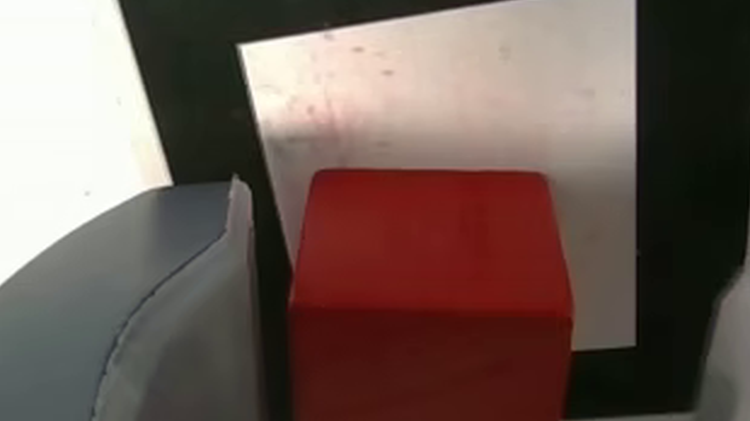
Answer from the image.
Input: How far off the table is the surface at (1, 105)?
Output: 0.000 m
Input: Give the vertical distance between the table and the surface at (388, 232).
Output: 0.020 m
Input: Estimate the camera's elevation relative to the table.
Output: 0.148 m
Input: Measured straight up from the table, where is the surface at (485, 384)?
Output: 0.041 m
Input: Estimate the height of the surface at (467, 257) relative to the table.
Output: 0.027 m
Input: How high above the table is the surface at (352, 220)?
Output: 0.017 m
